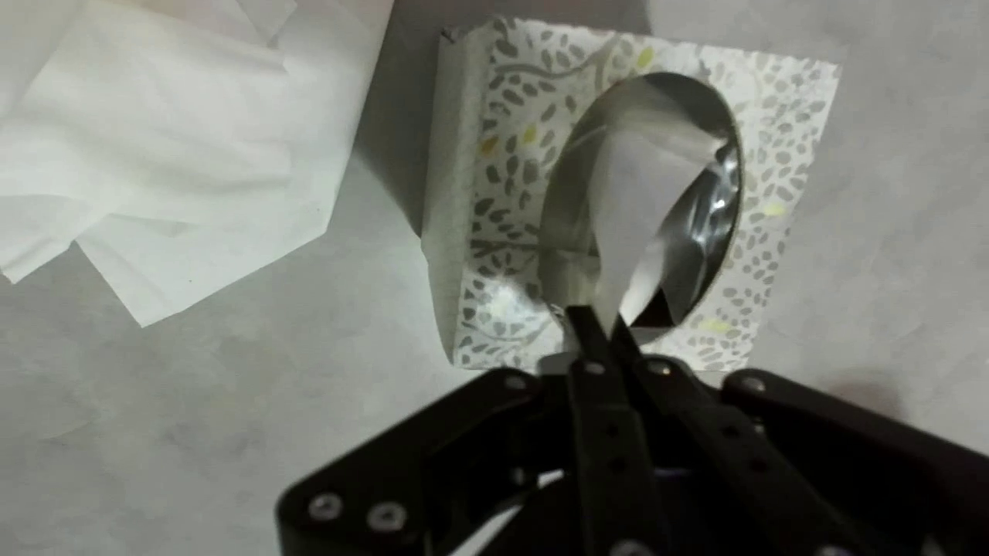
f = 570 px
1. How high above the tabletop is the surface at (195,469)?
0mm
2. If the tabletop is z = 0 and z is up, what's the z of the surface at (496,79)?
124mm
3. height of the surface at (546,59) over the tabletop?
124mm
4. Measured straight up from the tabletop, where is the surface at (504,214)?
125mm
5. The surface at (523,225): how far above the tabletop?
125mm
